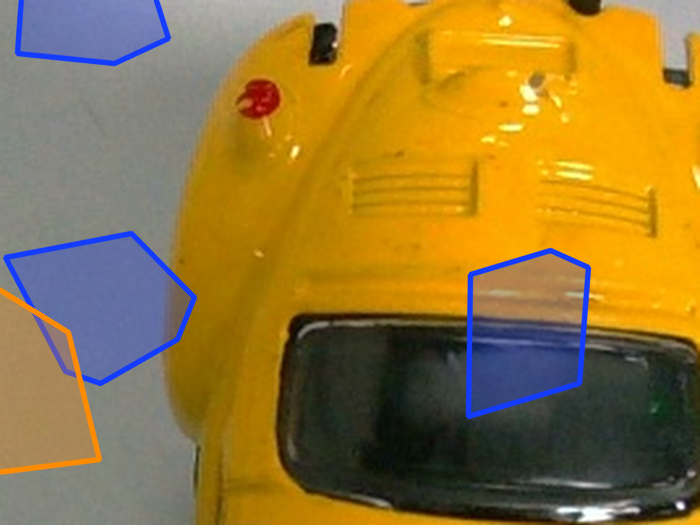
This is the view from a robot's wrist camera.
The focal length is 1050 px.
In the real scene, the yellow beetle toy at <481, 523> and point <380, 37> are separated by 1.4in, point to point.
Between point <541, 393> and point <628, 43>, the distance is 1.1in.
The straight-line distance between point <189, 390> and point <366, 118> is 0.9in.
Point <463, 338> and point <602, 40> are 1.0in apart.
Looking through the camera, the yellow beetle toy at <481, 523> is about 2.6in away.
